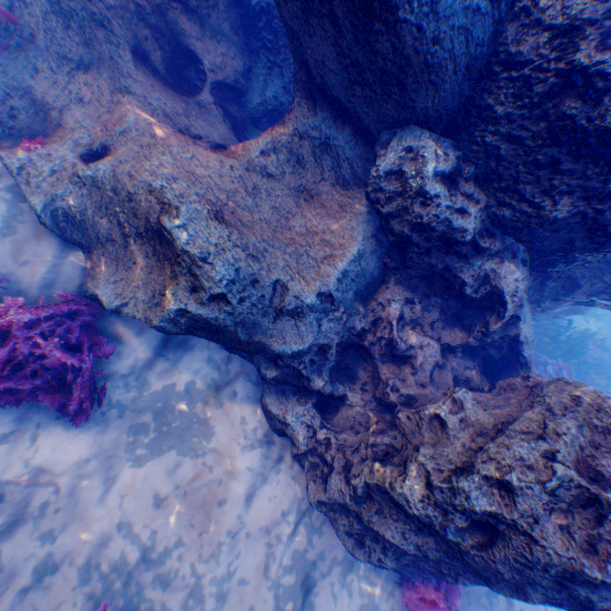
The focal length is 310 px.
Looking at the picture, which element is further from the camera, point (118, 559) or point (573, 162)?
point (118, 559)

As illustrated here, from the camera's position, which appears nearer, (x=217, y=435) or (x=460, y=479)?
(x=460, y=479)

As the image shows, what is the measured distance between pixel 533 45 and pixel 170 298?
4359mm

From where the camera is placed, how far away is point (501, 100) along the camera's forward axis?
122 inches

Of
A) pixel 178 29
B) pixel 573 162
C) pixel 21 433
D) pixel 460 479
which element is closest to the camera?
pixel 460 479

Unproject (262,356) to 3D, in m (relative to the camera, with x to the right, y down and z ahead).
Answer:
(-0.58, 0.68, 4.06)

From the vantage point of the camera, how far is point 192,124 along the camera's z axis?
460cm

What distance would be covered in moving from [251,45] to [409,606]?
29.7 ft

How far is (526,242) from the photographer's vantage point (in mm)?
3736

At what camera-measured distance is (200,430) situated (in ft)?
14.3

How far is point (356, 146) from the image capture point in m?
4.06

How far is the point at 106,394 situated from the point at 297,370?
2.67 meters

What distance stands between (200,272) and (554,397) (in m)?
3.88

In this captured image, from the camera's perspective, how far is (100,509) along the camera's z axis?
3.71 meters

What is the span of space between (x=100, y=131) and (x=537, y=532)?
661 centimetres

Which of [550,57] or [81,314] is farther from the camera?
[81,314]

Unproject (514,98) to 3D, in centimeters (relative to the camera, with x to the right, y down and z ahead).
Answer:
(206, -204, 302)

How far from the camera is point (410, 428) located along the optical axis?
355 centimetres

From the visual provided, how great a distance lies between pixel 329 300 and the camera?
155 inches

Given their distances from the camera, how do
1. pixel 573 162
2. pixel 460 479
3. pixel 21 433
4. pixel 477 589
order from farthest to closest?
pixel 477 589 → pixel 21 433 → pixel 573 162 → pixel 460 479

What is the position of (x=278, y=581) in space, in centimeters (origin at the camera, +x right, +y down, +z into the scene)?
(-36, 361, 399)

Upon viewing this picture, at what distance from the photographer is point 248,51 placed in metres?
5.13

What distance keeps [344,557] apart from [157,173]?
575 cm
